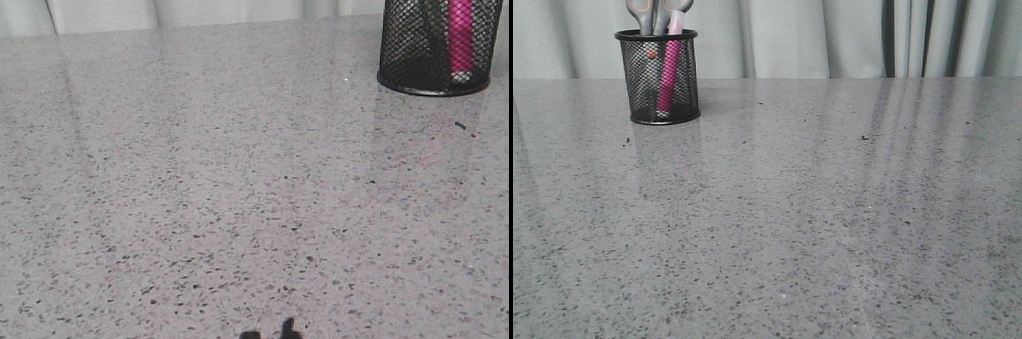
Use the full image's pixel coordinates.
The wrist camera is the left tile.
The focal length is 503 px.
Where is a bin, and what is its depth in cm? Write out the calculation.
Location: (440, 51)
Edge pixels: (381, 44), (493, 48)
Apparent size = √((493 − 381)² + (48 − 44)²) = 112 px
True size ≈ 7.6 cm
Depth = focal length × true size ÷ apparent size = 503 × 7.6 ÷ 112 = 34.1 cm
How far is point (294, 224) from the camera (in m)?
0.236
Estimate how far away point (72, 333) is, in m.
0.185
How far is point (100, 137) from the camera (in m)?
0.324
